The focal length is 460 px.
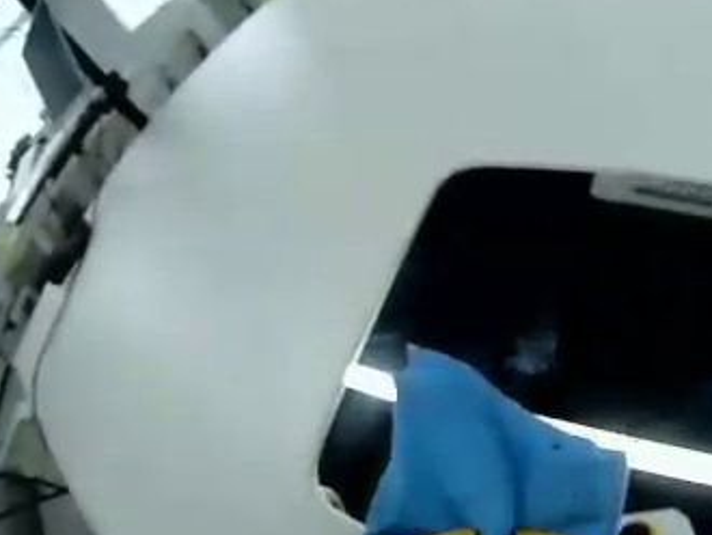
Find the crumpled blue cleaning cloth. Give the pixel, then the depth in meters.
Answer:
[482, 473], 0.104 meters

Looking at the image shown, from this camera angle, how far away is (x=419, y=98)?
0.273m

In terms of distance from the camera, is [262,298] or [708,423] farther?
[262,298]

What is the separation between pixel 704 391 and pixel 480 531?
0.256ft

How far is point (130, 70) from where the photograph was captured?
427.6 centimetres

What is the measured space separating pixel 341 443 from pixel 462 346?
5.8cm

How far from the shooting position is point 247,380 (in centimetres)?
21.3

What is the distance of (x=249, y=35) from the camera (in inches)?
26.65

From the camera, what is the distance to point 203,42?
179.03 inches

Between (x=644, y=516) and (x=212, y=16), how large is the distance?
5.163m

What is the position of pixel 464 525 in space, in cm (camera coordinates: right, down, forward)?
(2.5, 6.4, 9.8)

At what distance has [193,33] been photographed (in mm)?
4496

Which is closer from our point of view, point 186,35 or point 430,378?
point 430,378

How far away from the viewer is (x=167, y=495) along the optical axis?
8.10 inches

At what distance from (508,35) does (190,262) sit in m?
0.266

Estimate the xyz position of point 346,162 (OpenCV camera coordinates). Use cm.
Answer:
(-0.8, -6.2, 26.9)

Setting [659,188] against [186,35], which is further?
[186,35]

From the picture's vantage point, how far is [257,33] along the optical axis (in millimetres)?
654
